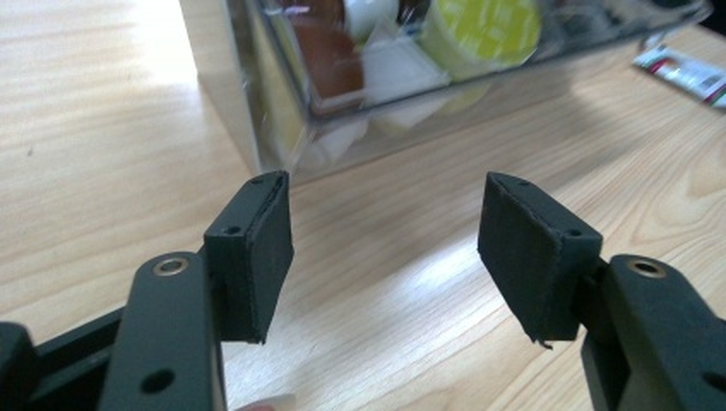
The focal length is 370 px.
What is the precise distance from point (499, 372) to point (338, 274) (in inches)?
3.11

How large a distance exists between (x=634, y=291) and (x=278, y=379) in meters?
0.122

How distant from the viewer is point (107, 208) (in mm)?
179

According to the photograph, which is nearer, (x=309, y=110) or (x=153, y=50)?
(x=309, y=110)

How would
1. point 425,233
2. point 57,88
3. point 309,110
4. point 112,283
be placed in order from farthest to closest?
point 57,88 > point 425,233 > point 112,283 > point 309,110

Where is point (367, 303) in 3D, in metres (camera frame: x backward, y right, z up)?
(-0.164, 0.003, -0.044)

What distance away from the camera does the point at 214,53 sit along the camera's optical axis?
0.601ft

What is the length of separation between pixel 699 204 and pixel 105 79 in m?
0.385

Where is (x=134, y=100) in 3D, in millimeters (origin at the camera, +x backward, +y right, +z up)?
(-231, -142, 65)

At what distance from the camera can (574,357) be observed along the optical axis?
15.8cm

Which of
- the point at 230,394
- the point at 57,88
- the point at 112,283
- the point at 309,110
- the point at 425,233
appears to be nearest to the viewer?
the point at 309,110

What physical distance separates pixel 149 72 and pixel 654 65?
41.7cm

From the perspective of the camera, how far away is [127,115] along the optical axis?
0.221 m

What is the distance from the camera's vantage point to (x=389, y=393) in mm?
142

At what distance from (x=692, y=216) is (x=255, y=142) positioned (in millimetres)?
255

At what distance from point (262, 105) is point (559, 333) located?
0.137 metres

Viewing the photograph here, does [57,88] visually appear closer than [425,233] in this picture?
No

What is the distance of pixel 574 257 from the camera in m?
0.074

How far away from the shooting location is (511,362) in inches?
6.07

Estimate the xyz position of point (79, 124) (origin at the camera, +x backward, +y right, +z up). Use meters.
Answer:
(-0.212, -0.163, 0.047)

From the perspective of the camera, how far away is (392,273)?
0.573ft

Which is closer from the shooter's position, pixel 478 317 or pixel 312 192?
pixel 478 317

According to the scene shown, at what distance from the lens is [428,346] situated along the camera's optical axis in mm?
155
